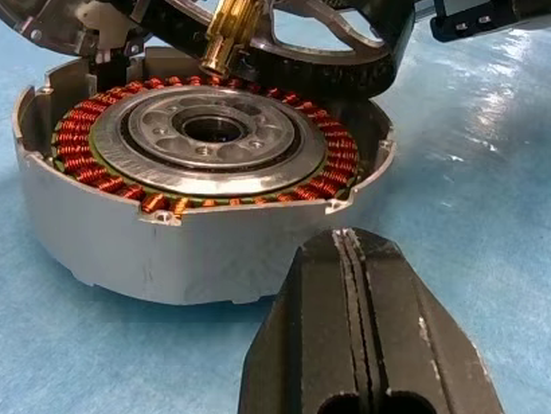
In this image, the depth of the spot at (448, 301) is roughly 14.3 cm.
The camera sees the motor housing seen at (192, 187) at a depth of 11.7 cm.
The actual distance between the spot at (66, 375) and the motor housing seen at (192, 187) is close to 4.6 cm.
